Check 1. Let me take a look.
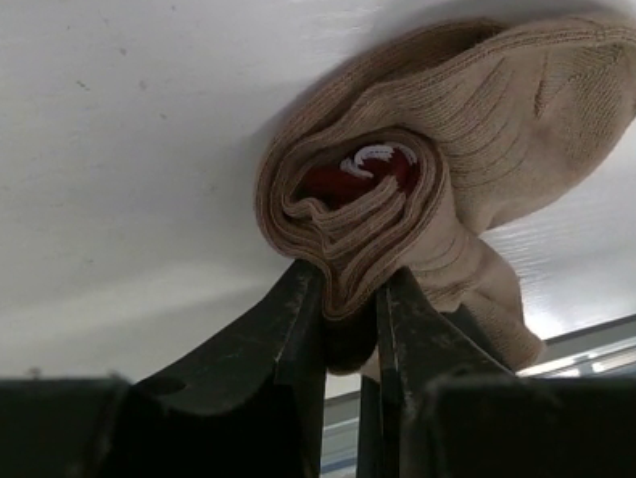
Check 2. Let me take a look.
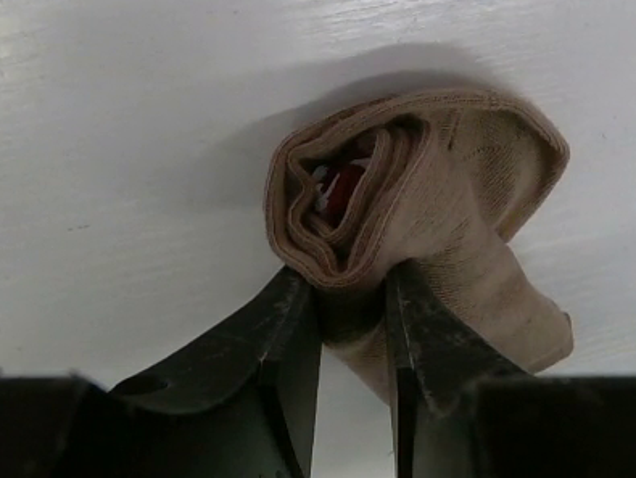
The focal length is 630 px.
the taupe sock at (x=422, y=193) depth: 14.2 cm
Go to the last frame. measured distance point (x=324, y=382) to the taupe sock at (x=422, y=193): 9.6 cm
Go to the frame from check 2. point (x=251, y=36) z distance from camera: 13.3 cm
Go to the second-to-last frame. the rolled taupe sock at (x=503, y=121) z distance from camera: 14.1 cm
